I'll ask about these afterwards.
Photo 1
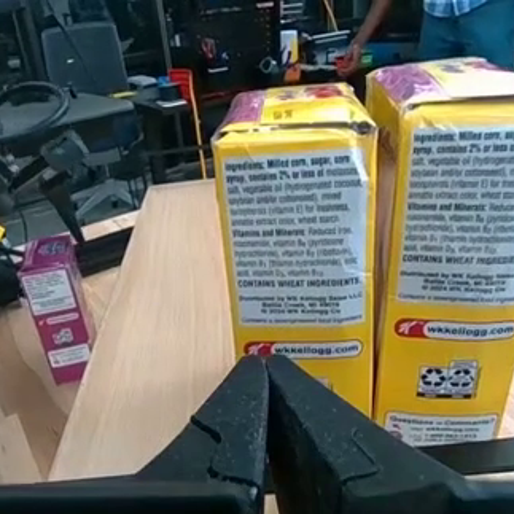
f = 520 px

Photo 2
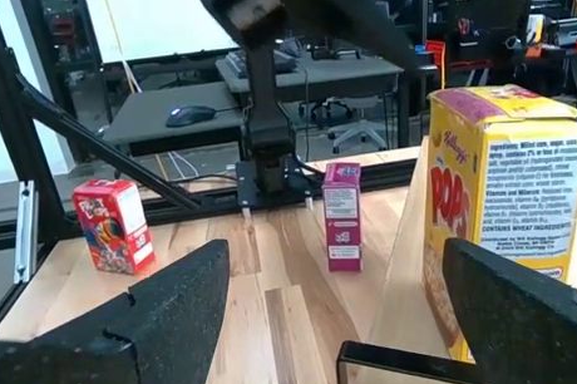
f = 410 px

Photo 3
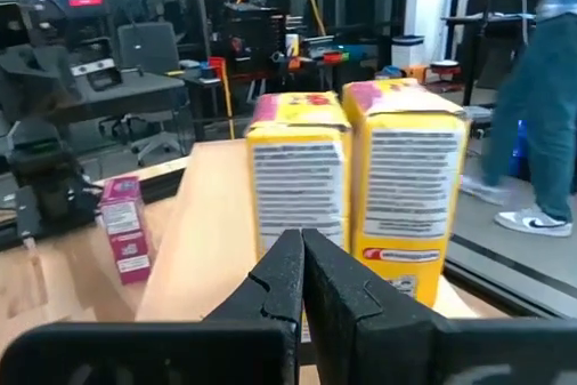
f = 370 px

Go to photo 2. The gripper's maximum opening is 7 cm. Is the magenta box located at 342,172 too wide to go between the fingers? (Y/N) N.
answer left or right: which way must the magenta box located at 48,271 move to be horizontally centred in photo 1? Right.
